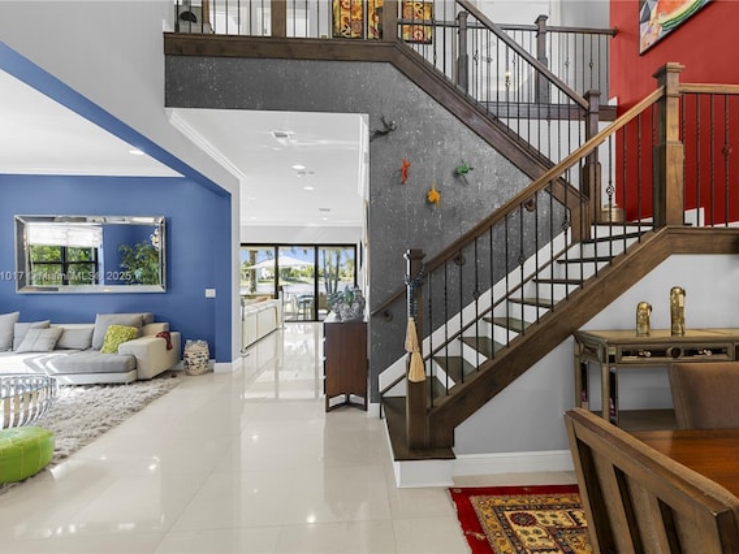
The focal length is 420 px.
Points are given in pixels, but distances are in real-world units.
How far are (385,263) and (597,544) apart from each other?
10.3 ft

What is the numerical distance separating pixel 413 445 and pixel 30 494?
241 centimetres

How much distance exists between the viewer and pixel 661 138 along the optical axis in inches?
110

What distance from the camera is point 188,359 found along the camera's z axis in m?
5.83

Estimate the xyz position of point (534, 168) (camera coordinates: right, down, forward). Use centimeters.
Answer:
(164, -108, 411)

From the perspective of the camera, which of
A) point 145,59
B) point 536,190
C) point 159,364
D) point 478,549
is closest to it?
point 478,549

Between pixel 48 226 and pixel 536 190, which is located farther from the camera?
pixel 48 226

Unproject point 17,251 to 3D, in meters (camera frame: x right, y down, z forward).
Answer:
(-4.88, -0.35, 5.96)

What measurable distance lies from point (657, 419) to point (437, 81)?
10.9ft

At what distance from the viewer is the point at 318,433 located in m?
3.60

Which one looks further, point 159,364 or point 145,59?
point 159,364

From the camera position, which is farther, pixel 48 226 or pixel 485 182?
pixel 48 226

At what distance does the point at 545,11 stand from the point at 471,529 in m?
8.14

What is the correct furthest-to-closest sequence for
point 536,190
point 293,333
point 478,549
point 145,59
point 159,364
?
point 293,333 → point 159,364 → point 145,59 → point 536,190 → point 478,549

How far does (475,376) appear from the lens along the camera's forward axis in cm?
277

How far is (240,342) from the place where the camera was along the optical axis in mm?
6372

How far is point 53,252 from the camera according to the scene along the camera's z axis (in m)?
5.99

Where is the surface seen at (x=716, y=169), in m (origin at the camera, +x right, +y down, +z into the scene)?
(3.08, -0.95, 3.62)

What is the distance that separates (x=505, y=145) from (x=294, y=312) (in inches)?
376

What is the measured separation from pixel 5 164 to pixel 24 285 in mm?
1646

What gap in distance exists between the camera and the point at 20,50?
2221 millimetres

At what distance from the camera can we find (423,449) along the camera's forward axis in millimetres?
2733

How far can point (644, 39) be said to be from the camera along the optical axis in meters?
4.56
